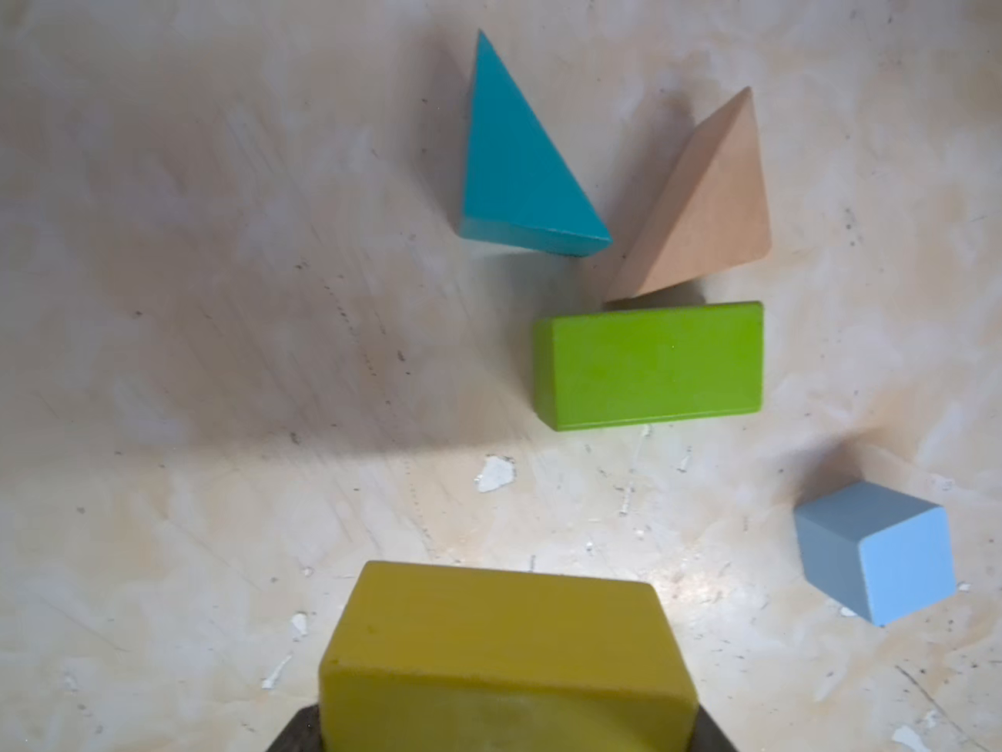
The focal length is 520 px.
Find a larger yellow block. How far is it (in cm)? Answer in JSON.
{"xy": [507, 688], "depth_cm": 7.8}
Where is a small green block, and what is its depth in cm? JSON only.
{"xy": [655, 364], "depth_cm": 13.9}
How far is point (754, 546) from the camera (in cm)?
18.7
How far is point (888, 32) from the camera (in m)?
0.161
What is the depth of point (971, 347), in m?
0.184
